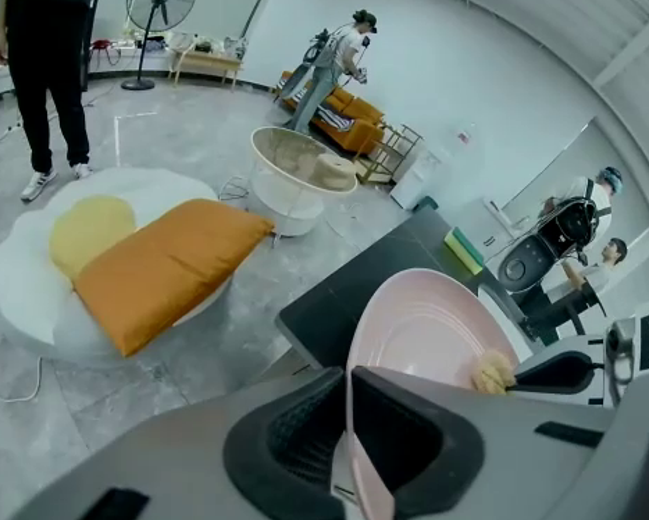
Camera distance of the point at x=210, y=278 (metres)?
Looking through the camera, the point at x=210, y=278 is about 0.48m away.

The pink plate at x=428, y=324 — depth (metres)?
The pink plate at x=428, y=324 sits 0.16m from the camera.

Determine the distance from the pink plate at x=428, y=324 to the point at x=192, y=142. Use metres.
Straight-line distance, the pink plate at x=428, y=324 to the point at x=192, y=142: 1.86m.

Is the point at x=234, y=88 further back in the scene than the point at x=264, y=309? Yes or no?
Yes

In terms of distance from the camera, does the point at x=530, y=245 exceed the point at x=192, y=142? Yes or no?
No

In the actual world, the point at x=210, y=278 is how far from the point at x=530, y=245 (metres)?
The distance from the point at x=210, y=278 to the point at x=530, y=245 is 1.86m.

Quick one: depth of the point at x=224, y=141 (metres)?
The distance from the camera to the point at x=224, y=141 comes out to 1.54m.

